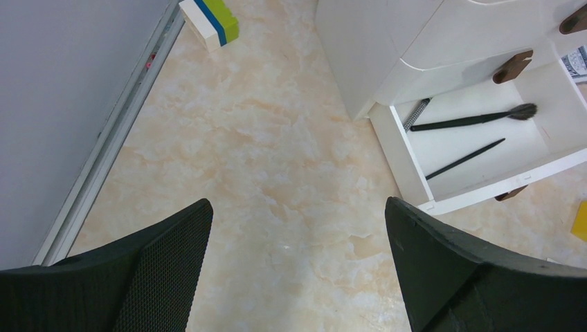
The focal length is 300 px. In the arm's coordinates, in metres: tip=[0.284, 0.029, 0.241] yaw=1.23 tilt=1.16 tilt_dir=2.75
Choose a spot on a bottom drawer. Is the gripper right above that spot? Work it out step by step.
Bottom drawer: pixel (543, 148)
Spot straight below the gripper: (278, 233)
Gap right in the picture ≈ 0.366 m
Gap up in the picture ≈ 0.115 m
Picture right, in the arm's axes = (cos(yaw), sin(yaw)) = (cos(1.23), sin(1.23)) = (0.334, 0.942)
Picture up, in the arm's axes = (-sin(yaw), cos(yaw)) = (-0.942, 0.334)
Move = gap right × picture right + gap up × picture up = 0.366 × (0.334, 0.942) + 0.115 × (-0.942, 0.334) = (0.014, 0.383) m
New position = tip + move = (0.284, 0.029) + (0.014, 0.383) = (0.298, 0.412) m
Length of the move = √(0.014² + 0.383²) = 0.383 m
Lined up (within 0.02 m)? 0.383 ≥ 0.02, so no
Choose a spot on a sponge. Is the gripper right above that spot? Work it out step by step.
Sponge: pixel (210, 20)
Spot straight below the gripper: (278, 233)
Gap right in the picture ≈ -0.094 m
Gap up in the picture ≈ 0.266 m
Picture right, in the arm's axes = (cos(yaw), sin(yaw)) = (cos(1.23), sin(1.23)) = (0.334, 0.942)
Picture up, in the arm's axes = (-sin(yaw), cos(yaw)) = (-0.942, 0.334)
Move = gap right × picture right + gap up × picture up = -0.094 × (0.334, 0.942) + 0.266 × (-0.942, 0.334) = (-0.282, 0.000) m
New position = tip + move = (0.284, 0.029) + (-0.282, 0.000) = (0.002, 0.029) m
Length of the move = √((-0.282)² + 0.000²) = 0.282 m
Lined up (within 0.02 m)? 0.282 ≥ 0.02, so no
